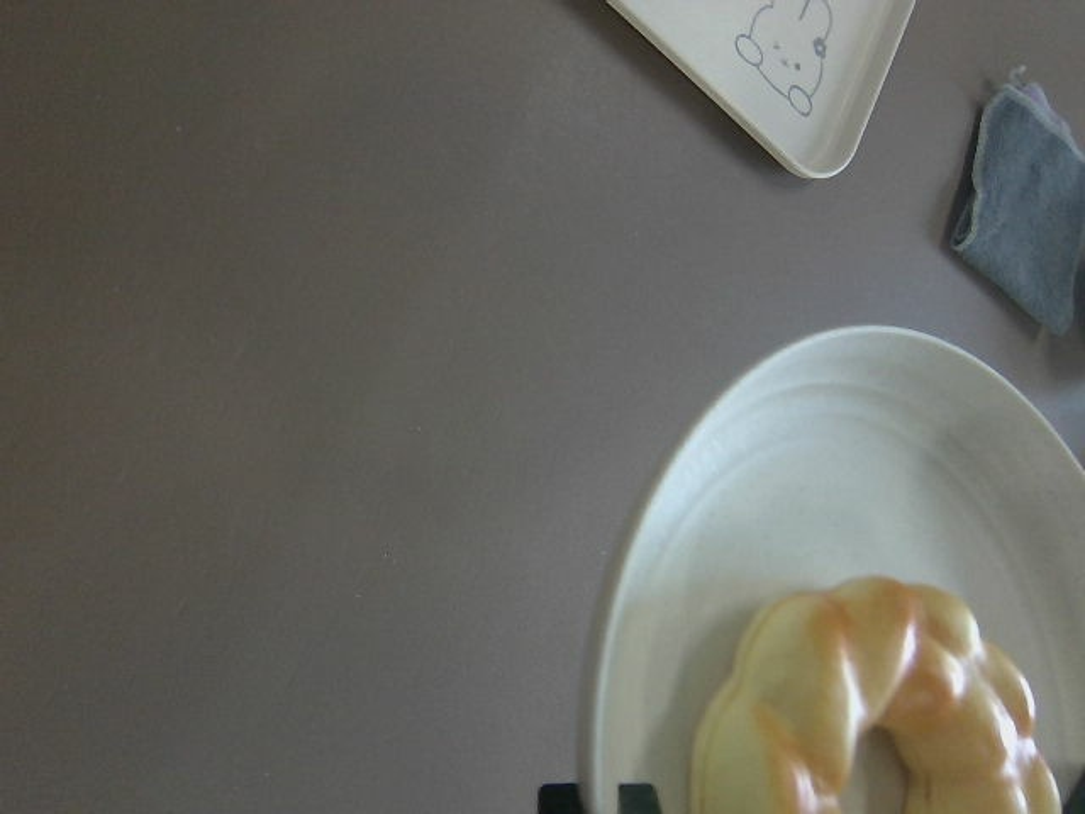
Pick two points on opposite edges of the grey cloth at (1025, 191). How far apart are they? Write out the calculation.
True size ≈ 13.3 cm
Edge pixels: (1009, 296), (1042, 93)
Size in pixels = √((1042 − 1009)² + (296 − 93)²) = 206 px
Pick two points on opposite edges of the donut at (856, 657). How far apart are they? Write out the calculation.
True size ≈ 7.6 cm
Edge pixels: (714, 695), (1031, 695)
Size in pixels = 1031 − 714 = 317 px
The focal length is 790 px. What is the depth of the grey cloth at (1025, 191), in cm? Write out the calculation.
Depth = focal length × true size / size in pixels = 790 × 13.3 / 206 = 51.0 cm
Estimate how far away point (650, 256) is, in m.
0.38
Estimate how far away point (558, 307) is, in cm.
35.4
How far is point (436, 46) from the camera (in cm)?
31.9
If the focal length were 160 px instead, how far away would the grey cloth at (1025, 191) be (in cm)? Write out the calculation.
Depth = focal length × true size / size in pixels = 160 × 13.3 / 206 = 10.3 cm
